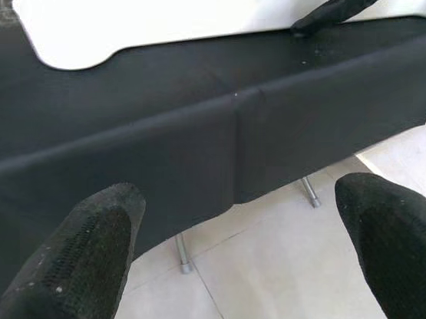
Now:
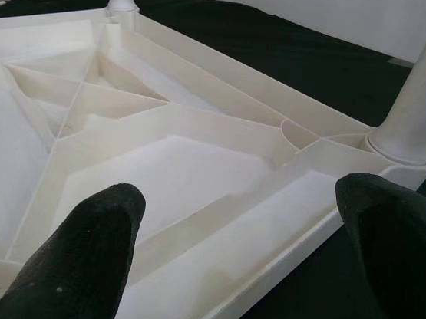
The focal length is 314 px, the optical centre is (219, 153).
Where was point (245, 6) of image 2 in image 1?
out of view
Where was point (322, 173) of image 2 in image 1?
out of view
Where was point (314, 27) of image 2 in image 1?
out of view
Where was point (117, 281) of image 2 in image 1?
on the gripper
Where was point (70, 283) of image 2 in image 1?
on the gripper
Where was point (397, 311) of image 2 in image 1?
on the gripper
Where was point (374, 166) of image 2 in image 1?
out of view
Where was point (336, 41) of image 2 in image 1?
out of view
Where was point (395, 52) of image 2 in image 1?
out of view
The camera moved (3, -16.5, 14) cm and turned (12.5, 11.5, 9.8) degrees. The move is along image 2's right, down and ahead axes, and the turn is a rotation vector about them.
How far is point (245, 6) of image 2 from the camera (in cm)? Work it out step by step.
Same point in image 1: out of view, so can't triangulate
Depth by eye: about 84.8 cm
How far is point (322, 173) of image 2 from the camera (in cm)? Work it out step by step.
Same point in image 1: out of view, so can't triangulate
Depth by eye: about 22.0 cm
